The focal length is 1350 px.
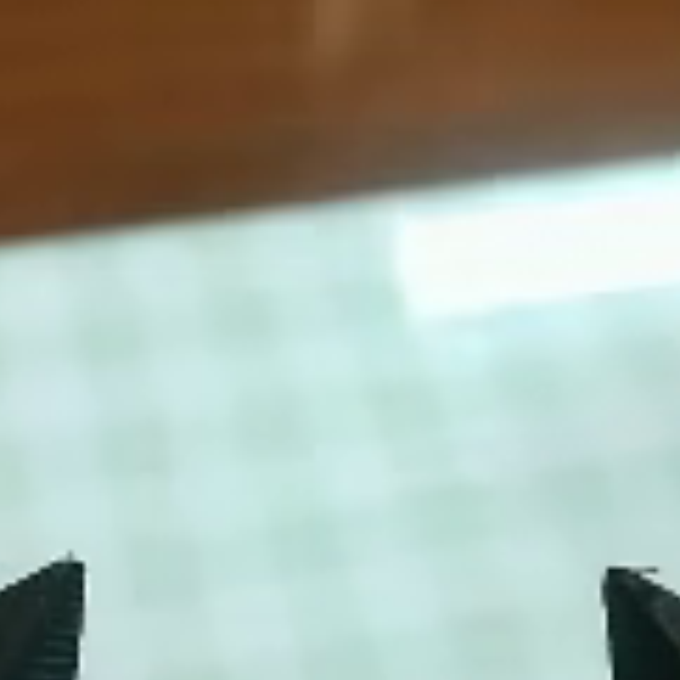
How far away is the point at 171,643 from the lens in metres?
0.670

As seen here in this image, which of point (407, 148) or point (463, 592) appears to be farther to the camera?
point (407, 148)

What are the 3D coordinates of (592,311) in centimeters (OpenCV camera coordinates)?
(15.3, -1.7, 81.5)

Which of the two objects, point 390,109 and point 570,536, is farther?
point 390,109

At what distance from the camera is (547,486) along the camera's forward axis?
74.2 centimetres

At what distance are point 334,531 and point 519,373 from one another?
0.152 metres

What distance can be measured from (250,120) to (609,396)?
293 mm

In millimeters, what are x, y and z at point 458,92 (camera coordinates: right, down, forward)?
(79, -165, 910)

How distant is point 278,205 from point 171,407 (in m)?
0.161

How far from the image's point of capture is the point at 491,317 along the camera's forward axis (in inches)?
31.73

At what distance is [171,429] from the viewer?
743 mm

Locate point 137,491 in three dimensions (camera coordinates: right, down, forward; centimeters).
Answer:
(-10.8, 8.1, 71.9)

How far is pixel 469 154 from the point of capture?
0.879 metres

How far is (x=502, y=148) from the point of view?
88.3 centimetres

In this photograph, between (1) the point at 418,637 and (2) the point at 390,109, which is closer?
(1) the point at 418,637

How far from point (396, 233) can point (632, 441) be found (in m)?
0.194

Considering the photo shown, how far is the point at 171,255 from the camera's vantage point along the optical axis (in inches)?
31.95

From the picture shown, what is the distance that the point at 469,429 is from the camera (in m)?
0.759

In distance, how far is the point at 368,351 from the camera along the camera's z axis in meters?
0.784

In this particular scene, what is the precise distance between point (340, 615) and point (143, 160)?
32.7 centimetres

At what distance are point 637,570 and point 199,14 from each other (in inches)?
18.94
